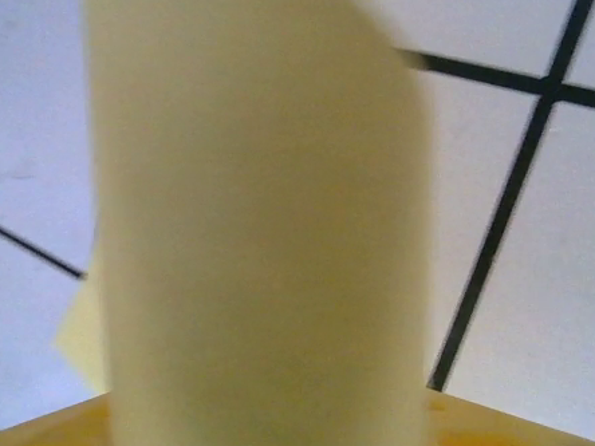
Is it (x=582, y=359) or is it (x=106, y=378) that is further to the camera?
(x=106, y=378)

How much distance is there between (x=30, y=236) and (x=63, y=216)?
0.074 ft

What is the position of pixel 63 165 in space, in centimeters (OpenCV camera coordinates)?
(-8.5, -2.1, 18.5)

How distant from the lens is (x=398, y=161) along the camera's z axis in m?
0.14

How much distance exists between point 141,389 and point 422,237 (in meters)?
0.08

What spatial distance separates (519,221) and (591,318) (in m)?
0.03

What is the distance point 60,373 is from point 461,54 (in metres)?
0.18

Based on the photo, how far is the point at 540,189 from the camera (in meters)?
0.12

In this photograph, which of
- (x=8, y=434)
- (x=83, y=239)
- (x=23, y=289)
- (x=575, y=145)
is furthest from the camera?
(x=23, y=289)

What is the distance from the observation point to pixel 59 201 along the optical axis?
18.9cm

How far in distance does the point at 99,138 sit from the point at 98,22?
36 millimetres

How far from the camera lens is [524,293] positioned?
0.419ft

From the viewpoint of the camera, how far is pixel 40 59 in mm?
181

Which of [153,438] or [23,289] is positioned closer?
[153,438]

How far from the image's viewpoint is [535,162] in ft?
0.40

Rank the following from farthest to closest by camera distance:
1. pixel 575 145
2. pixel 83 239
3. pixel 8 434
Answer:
pixel 83 239 → pixel 575 145 → pixel 8 434

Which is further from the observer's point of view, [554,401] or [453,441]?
[554,401]

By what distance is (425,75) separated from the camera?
5.04 inches

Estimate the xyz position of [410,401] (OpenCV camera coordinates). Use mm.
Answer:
(17, 27, 81)

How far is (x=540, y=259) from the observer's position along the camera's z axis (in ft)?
0.41

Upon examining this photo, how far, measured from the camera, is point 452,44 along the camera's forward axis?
12.4 cm

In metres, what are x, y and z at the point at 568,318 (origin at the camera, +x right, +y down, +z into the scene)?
(0.061, 0.021, 0.125)

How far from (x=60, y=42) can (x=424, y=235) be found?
137 millimetres
